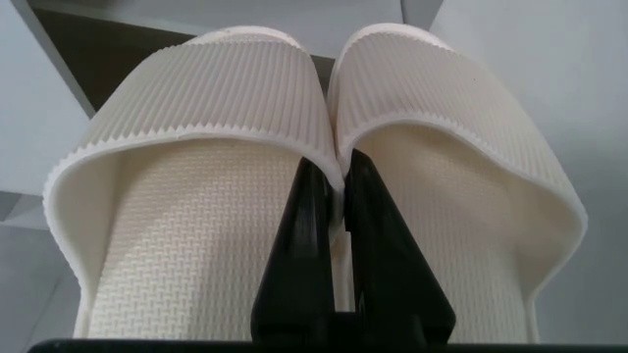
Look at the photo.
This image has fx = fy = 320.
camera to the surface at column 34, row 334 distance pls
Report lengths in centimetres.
39.1 centimetres
